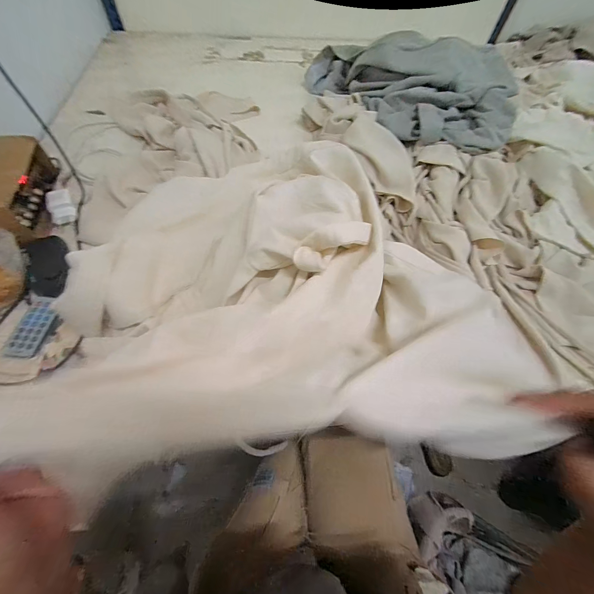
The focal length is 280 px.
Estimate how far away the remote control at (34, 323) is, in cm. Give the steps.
Edge pixels: (50, 298), (17, 358)
Real size across the line of sight ≈ 9.1 cm
Size in the image = sqrt((50 - 17)^2 + (358 - 298)^2) = 68 px
Depth = focal length * real size / size in the image = 280 * 9.1 / 68 = 37.5 cm
